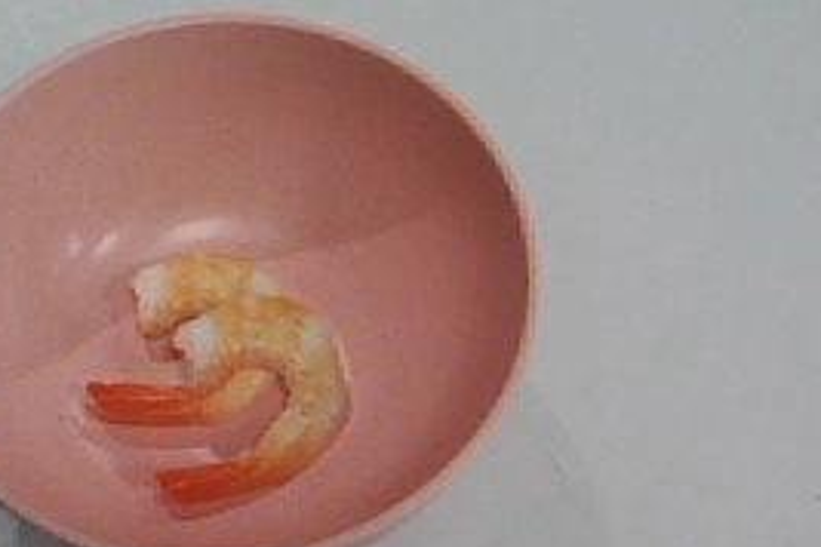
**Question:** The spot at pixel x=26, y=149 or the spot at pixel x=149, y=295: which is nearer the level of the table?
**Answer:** spot at pixel x=149, y=295

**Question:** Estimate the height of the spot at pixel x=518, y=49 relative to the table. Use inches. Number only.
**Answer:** 0.0

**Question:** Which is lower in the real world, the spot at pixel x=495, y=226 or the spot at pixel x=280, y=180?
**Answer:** spot at pixel x=280, y=180

